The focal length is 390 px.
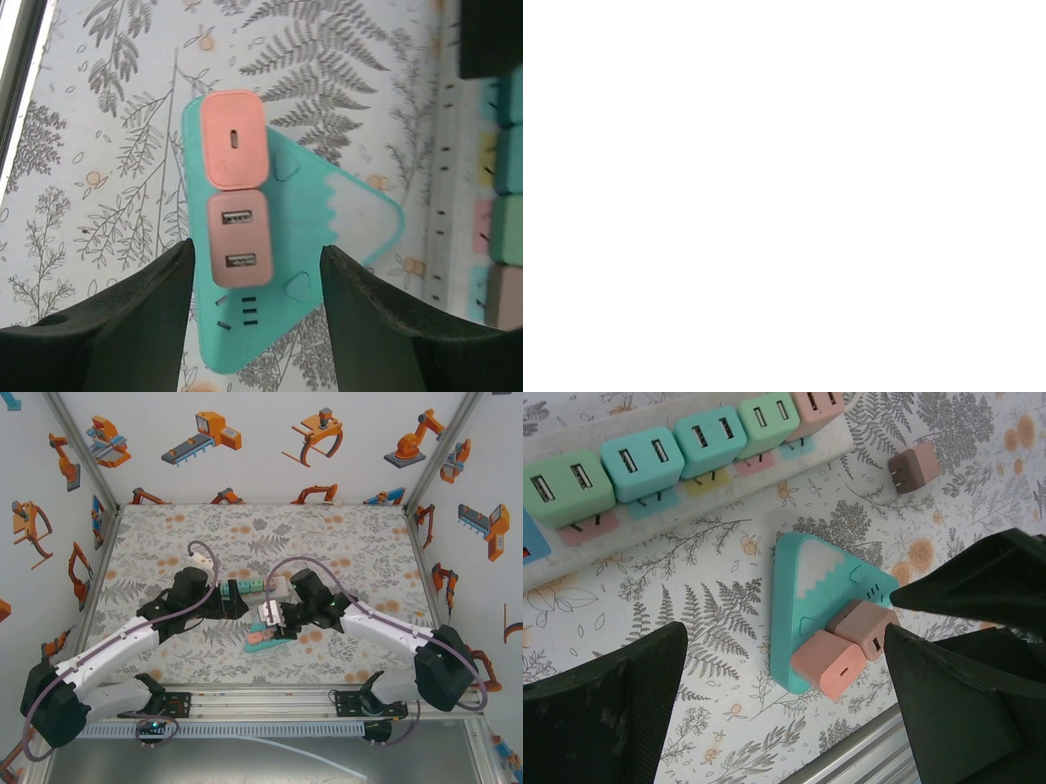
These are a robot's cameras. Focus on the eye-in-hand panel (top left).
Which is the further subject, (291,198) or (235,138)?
(291,198)

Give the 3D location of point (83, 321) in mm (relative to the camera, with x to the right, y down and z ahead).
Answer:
(-33, 24, 72)

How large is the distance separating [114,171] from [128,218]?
29 millimetres

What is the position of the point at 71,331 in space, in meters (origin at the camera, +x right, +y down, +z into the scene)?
(-0.032, 0.023, 0.064)

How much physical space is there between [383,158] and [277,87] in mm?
86

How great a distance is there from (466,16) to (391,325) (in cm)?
7.1

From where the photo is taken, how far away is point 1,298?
21.3cm

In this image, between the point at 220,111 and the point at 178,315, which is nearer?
the point at 178,315

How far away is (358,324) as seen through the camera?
0.089m

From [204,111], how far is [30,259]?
0.457 ft

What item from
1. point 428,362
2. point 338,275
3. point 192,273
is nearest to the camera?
point 428,362

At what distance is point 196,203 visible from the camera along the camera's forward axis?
8.19 inches

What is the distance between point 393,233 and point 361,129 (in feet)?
0.272

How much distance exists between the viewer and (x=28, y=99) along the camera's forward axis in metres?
0.221

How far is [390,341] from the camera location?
6.8cm

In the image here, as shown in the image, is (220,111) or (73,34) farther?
(73,34)

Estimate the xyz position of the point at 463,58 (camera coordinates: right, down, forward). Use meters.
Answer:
(0.050, -0.034, 0.095)

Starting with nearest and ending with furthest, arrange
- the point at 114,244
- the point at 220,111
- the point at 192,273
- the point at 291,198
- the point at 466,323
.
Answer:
1. the point at 466,323
2. the point at 192,273
3. the point at 220,111
4. the point at 291,198
5. the point at 114,244

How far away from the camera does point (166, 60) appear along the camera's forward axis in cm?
23.6

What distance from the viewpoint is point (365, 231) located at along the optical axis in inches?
8.07

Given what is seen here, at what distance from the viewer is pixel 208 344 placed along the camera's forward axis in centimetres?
20.3

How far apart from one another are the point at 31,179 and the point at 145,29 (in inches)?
4.37

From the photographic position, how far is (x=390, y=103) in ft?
0.866
